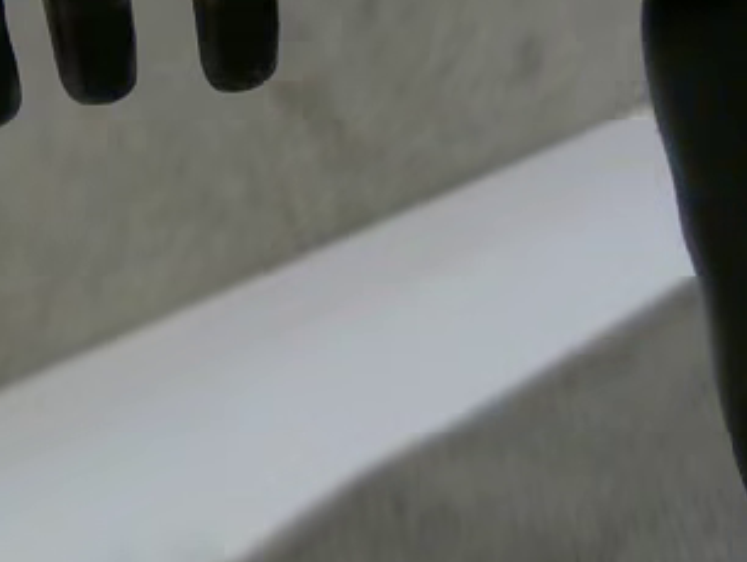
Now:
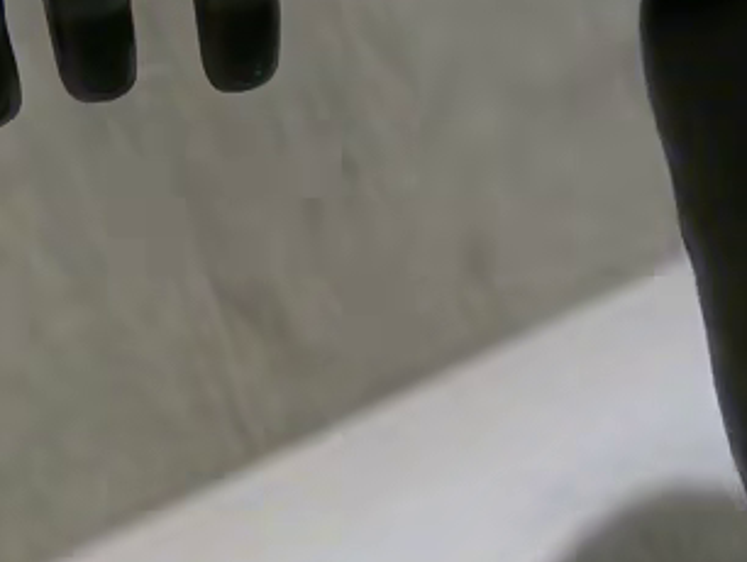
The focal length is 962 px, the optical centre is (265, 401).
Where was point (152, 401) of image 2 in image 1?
[208, 192]
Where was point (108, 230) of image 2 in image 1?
[170, 15]
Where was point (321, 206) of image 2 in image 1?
[377, 1]
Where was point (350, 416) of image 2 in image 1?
[396, 217]
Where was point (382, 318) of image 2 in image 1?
[431, 120]
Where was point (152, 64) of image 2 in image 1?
out of view
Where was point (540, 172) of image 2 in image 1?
out of view
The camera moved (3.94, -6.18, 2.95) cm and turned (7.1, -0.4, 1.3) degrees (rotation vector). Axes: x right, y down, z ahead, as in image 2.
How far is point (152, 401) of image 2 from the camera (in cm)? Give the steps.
Same point in image 1: (208, 192)
Lens distortion: small
With the camera's turn undone = (208, 192) rotated by (-7.1, 0.4, -1.3) degrees = (212, 315)
Parallax in y = 315 - 401 = -86 px
Pixels from centre = 315 - 401 = -86 px
Depth = (focal length × move down - pixels from centre × move ahead) / parallax = (962 × (-6.18) - (-86) × 2.95) / (-86) = (-5945.16 - (-253.7)) / (-86) = -5691.46 / (-86) = 66.2 cm
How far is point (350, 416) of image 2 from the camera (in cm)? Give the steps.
Same point in image 1: (396, 217)
Lens distortion: small
With the camera's turn undone = (396, 217) rotated by (-7.1, 0.4, -1.3) degrees = (398, 335)
Parallax in y = 335 - 416 = -81 px
Pixels from centre = 335 - 401 = -66 px
Depth = (focal length × move down - pixels from centre × move ahead) / parallax = (962 × (-6.18) - (-66) × 2.95) / (-81) = (-5945.16 - (-194.7)) / (-81) = -5750.46 / (-81) = 71.0 cm
